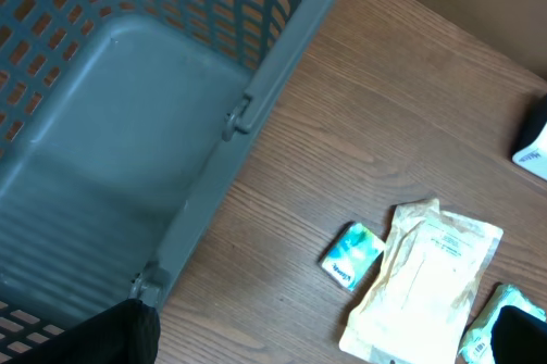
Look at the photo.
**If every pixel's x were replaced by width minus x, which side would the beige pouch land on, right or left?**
left

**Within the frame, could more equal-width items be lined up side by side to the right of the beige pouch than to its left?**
no

